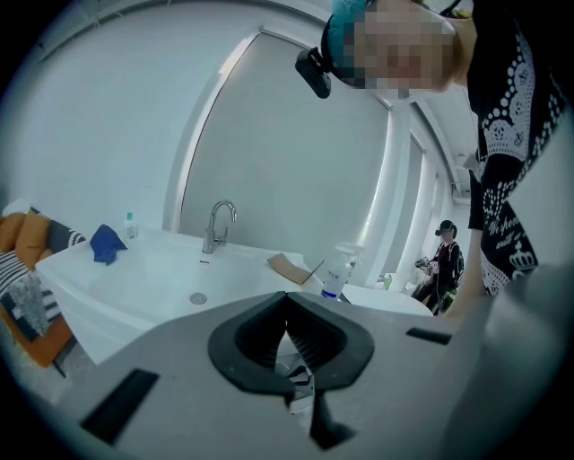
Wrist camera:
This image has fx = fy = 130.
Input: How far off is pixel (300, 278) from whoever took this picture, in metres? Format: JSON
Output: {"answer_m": 0.588}
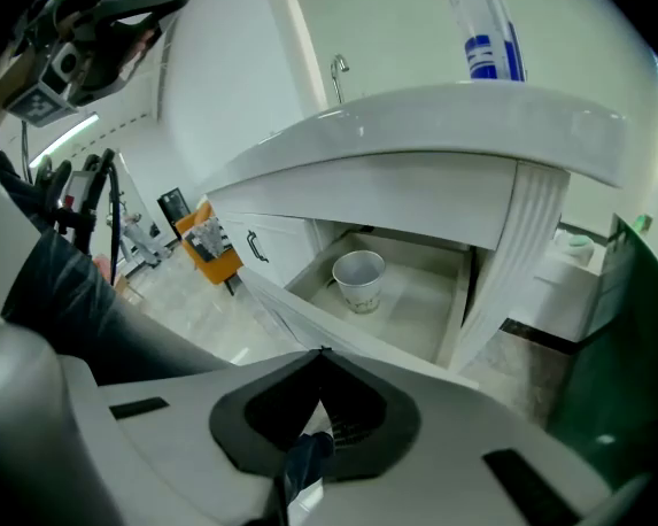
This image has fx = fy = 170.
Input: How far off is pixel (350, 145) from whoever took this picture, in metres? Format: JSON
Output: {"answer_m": 0.146}
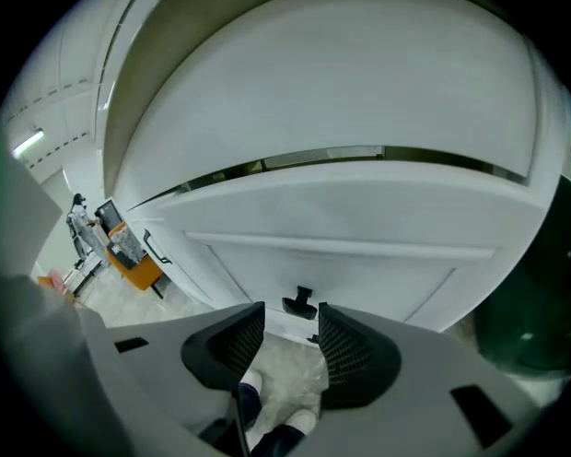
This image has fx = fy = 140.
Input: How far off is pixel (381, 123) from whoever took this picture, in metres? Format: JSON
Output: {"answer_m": 0.043}
